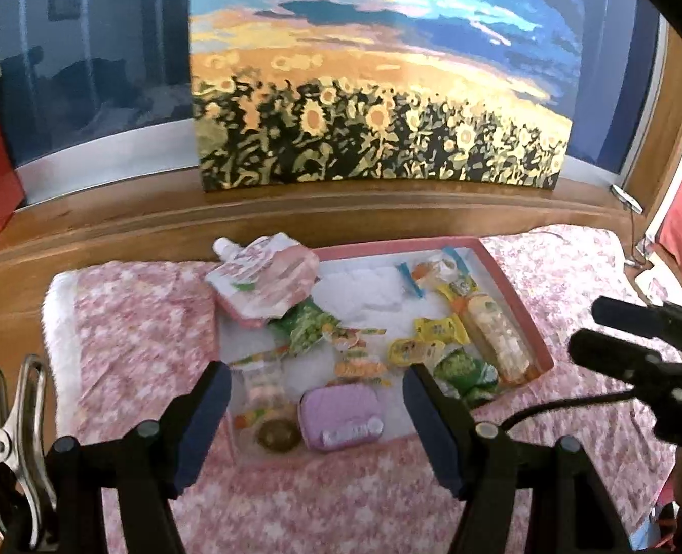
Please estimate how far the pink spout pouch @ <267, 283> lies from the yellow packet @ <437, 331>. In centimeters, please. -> Looks like 15 cm.
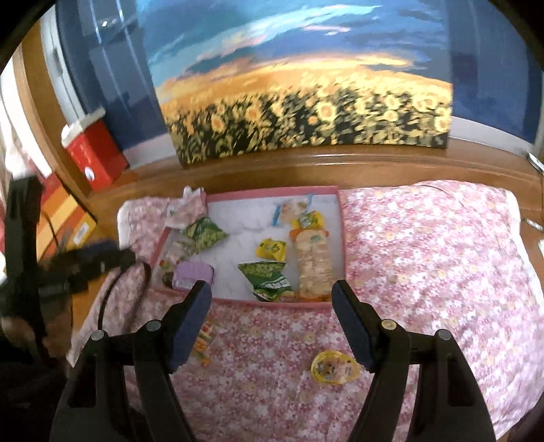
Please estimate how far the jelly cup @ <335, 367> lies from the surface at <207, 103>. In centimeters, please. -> Looks like 39 cm.
